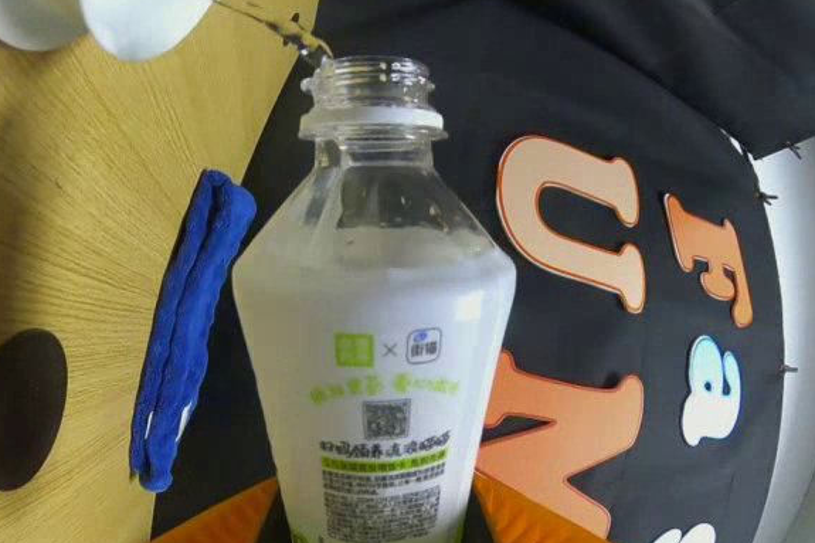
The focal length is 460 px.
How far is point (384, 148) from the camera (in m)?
0.088
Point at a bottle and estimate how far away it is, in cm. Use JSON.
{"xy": [376, 275], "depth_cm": 7.4}
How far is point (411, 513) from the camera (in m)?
0.089
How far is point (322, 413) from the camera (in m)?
0.081
